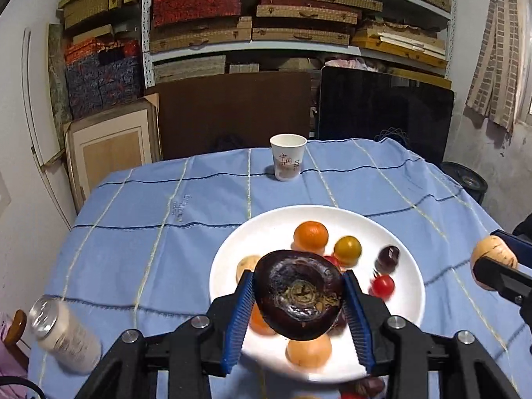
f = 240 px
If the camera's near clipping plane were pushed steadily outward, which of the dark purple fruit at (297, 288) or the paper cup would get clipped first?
the dark purple fruit
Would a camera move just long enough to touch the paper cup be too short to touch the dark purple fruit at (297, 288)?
no
